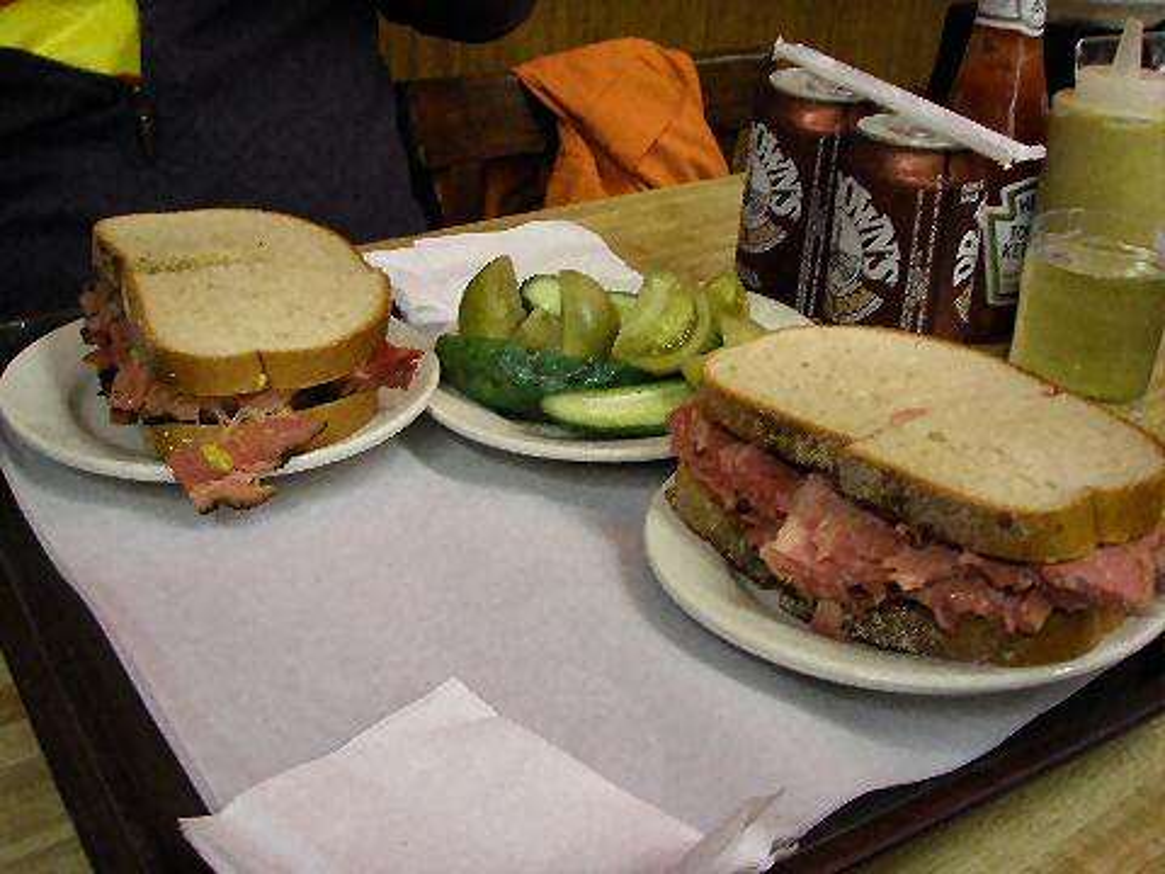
Report the depth value at the paper napkin at (472, 251). Reply in plain English. Answer: 40.6 inches from the camera.
Report the depth value at the soda can at (792, 185). Reply in plain English. Answer: 36.7 inches from the camera.
Report the depth value at the white plate at (566, 440). Reply in plain English. Answer: 33.7 inches from the camera.
Report the depth value at the spot at (353, 91). Reply in plain English. Answer: 48.8 inches from the camera.
Report the depth value at the deli sandwich half at (236, 341). Reply in plain English. Answer: 32.4 inches from the camera.
Report the depth value at the plate of pickles at (586, 358). Reply in plain English. Answer: 34.6 inches from the camera.
